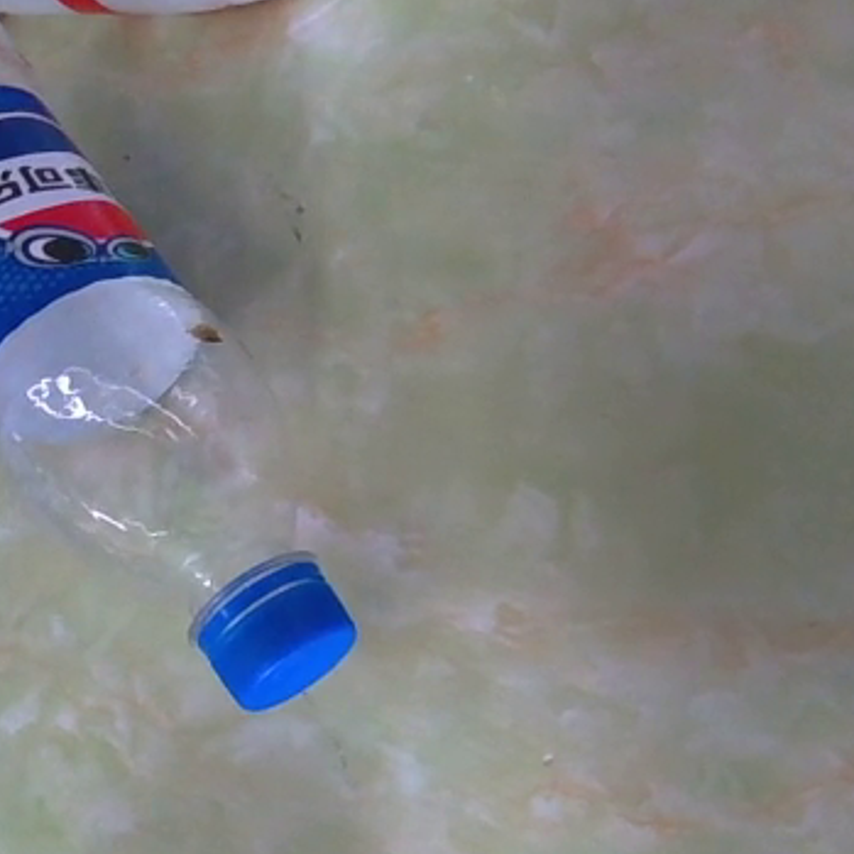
How should the gripper move sideways to line up with the bottle at pixel (130, 417): to the left or to the right? left
Suppose the gripper extends 200 millimetres forward. Do the fingertips end up beyond the point level with the bottle at pixel (130, 417)? Reply YES or NO. YES
